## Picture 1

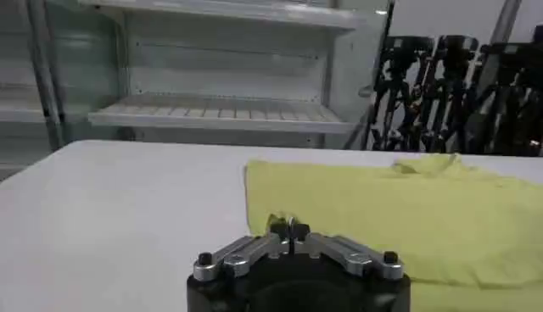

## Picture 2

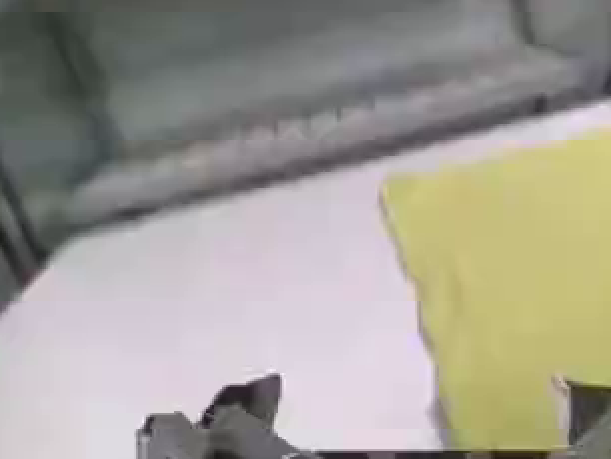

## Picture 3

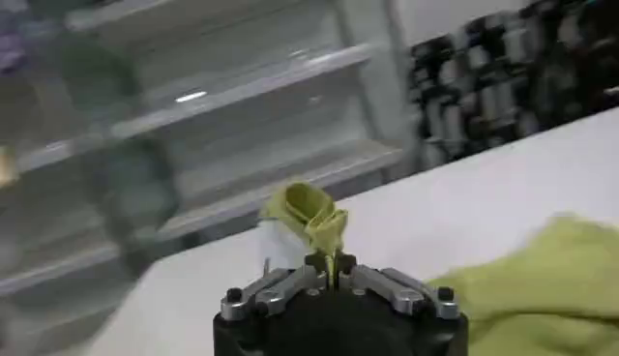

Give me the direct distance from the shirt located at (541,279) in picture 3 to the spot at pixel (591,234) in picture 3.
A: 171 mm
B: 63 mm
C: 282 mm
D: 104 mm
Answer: D
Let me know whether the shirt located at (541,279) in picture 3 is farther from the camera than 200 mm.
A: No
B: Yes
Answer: B
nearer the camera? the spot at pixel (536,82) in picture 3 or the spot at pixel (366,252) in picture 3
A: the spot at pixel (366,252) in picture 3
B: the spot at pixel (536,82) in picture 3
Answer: A
